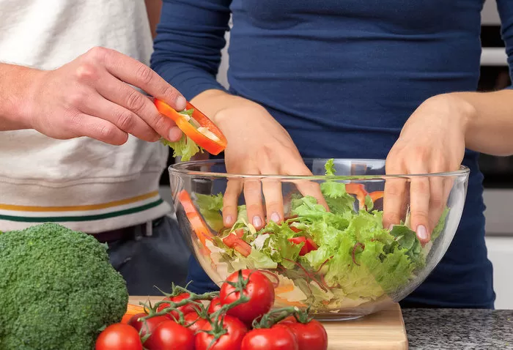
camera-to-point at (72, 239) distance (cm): 92.1
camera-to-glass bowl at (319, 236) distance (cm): 96.2
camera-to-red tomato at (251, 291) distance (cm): 89.1
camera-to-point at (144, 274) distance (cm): 133.8
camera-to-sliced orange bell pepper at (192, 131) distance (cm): 100.7
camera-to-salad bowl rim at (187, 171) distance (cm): 100.7
